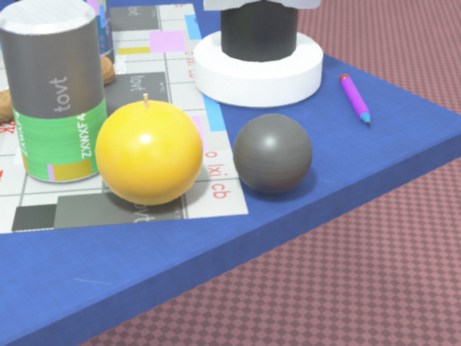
Work out how far the ball at (272, 153) is from the camera's viewpoint. I need it in inches. Tell me briefly. About 18.0 inches.
Is the can at (55, 86) farther from the camera than the pen at (355, 99), or is it the other way around? Tell me briefly. The pen, it's more distant.
Quick one: depth of the surface at (252, 25) in inches? Tell me briefly. 23.2 inches, roughly.
Can you tell me which is farther away, the surface at (209, 158) or the surface at (73, 31)? Tell me briefly. I think the surface at (209, 158).
Give the depth of the surface at (91, 101) relative to the camera. I need it in inches. Tell me briefly. I'd estimate 19.0 inches.
Depth to the surface at (253, 147), please. I need it in inches. Tell me briefly. The camera is 18.2 inches from the surface at (253, 147).
Between the surface at (215, 27) and the surface at (169, 200), which is at greater depth? Tell me briefly. My answer is the surface at (215, 27).
